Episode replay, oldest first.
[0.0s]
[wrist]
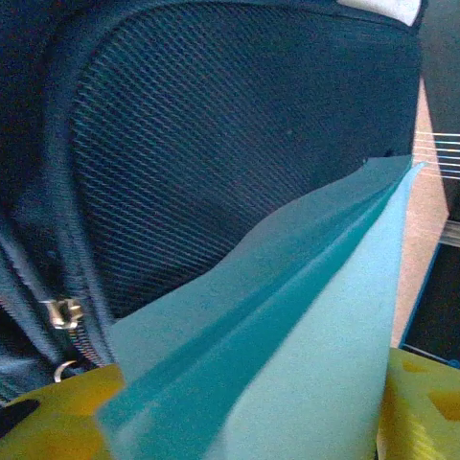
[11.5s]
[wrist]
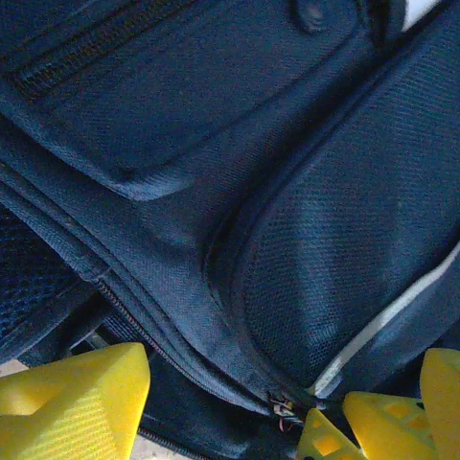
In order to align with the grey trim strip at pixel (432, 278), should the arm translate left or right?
Right.
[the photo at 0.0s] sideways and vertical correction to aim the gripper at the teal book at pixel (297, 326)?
0.1 in right, then 1.1 in up.
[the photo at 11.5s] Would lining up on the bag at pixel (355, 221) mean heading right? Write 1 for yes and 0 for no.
1
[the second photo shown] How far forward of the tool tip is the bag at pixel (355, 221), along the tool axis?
2.5 in.
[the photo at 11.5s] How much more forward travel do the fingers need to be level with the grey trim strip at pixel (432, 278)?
3.6 in.
